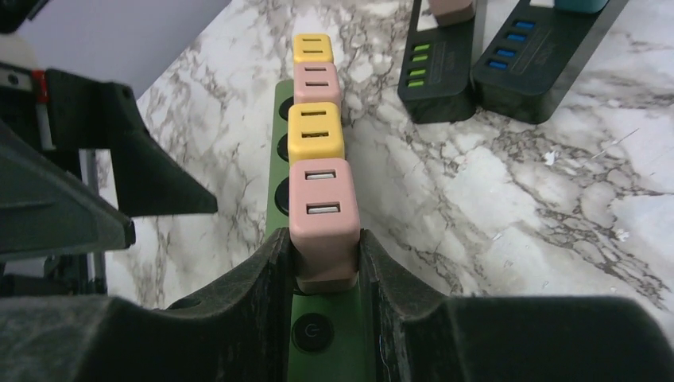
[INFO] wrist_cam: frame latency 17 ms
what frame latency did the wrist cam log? The logged frame latency was 17 ms.
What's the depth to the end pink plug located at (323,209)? 131 millimetres
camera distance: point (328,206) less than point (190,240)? Yes
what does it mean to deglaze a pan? Loosening browned bits with liquid
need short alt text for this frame Gripper at a row of pink and yellow blocks
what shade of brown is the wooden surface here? It isn't brown wood, it's a pale marble-patterned surface with grey veins.
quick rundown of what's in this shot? A black gripper is around the nearest pink block in a row of pink and yellow plug-like blocks on a green strip, with two dark strips further back.
